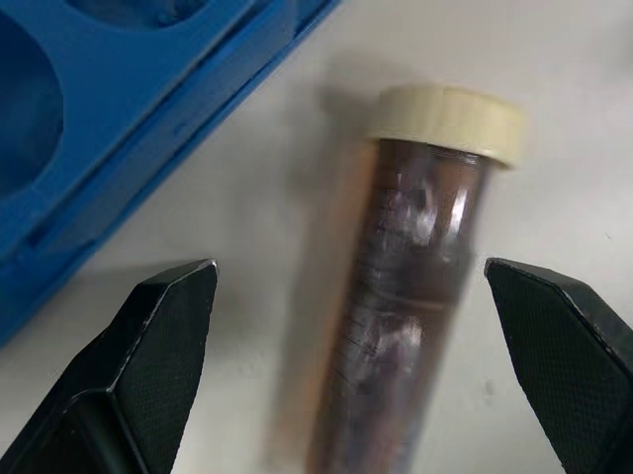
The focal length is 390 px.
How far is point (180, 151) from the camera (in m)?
0.102
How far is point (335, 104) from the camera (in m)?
0.106
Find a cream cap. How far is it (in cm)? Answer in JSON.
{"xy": [447, 121], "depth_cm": 8.6}
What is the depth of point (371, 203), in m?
0.092
